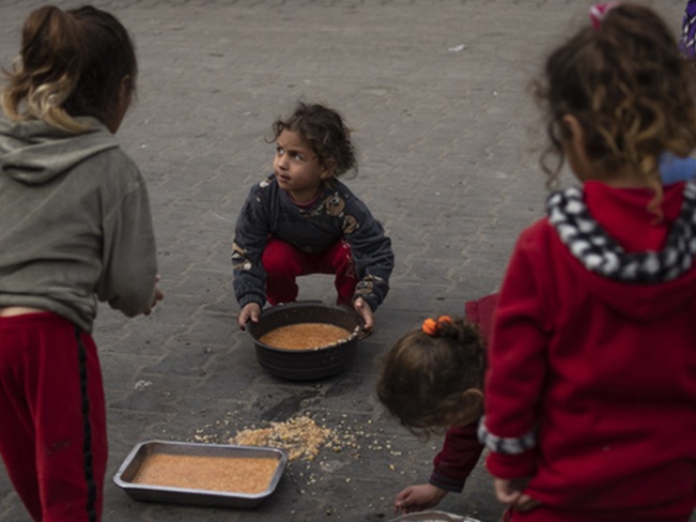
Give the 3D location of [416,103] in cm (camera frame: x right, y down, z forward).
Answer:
(40, -92, 780)

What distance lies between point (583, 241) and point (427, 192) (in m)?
4.13

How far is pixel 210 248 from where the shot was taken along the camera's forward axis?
19.2 ft

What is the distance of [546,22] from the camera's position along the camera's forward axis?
938cm

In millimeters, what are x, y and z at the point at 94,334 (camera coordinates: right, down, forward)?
(-965, 279, 5081)

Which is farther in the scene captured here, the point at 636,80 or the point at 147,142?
the point at 147,142

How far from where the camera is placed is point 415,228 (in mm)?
5976

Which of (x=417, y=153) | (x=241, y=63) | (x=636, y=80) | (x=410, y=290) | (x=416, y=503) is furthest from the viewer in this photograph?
(x=241, y=63)

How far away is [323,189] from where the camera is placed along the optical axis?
15.8 feet

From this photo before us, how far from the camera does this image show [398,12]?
32.7 ft

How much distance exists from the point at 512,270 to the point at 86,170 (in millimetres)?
1101

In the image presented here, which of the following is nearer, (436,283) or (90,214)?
(90,214)

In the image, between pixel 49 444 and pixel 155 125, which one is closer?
pixel 49 444

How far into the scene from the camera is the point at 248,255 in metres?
4.83

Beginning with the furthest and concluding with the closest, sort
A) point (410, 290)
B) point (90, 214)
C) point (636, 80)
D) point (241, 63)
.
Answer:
1. point (241, 63)
2. point (410, 290)
3. point (90, 214)
4. point (636, 80)

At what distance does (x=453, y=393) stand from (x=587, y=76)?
3.55 feet

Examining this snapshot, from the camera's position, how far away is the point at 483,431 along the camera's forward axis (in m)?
2.53

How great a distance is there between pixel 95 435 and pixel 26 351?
0.98 feet

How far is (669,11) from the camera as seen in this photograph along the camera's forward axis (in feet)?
30.6

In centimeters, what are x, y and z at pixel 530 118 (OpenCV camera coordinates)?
(101, -79, 735)

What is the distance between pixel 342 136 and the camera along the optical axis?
466 centimetres

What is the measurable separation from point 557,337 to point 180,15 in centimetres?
815

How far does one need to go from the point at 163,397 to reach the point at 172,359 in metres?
0.30
